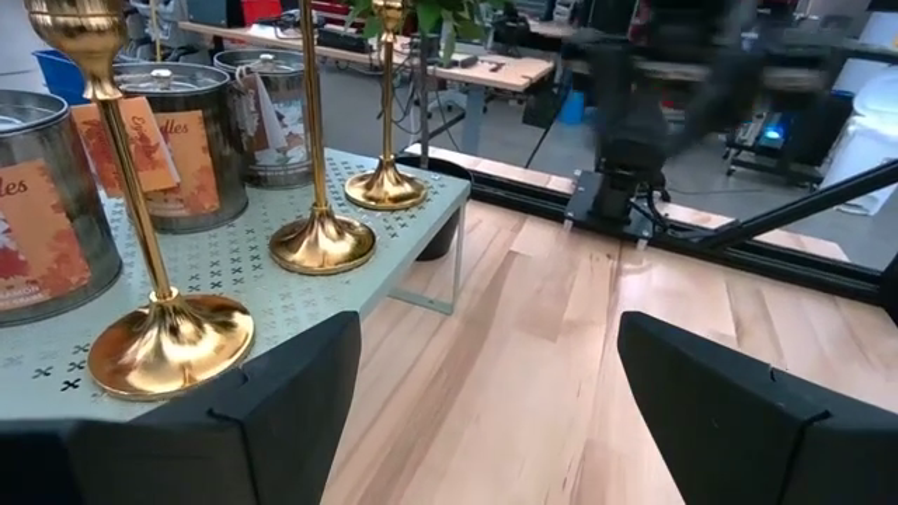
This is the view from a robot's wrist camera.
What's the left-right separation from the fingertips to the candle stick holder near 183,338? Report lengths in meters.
Lining my fingers up with the candle stick holder near 183,338 takes a sideways move of 0.128 meters left.
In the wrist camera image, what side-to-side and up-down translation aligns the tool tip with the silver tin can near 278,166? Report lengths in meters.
Pointing the fingers straight at the silver tin can near 278,166 calls for a shift of 0.146 meters left and 0.002 meters up.
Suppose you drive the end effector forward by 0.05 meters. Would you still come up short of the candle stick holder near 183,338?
Yep
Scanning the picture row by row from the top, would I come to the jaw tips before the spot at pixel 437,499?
Yep.
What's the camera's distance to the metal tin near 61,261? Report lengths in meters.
The metal tin near 61,261 sits 0.214 meters from the camera.
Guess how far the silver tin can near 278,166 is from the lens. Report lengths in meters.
In this image, the depth of the silver tin can near 278,166 is roughly 0.351 meters.
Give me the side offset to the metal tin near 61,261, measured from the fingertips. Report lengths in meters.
The horizontal offset in the image from the tool tip to the metal tin near 61,261 is 0.197 meters left.
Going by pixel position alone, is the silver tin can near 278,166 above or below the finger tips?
The silver tin can near 278,166 appears above the finger tips in the image.
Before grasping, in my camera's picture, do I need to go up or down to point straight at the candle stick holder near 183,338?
In the wrist camera frame, the gripper points at the candle stick holder near 183,338 by going down.
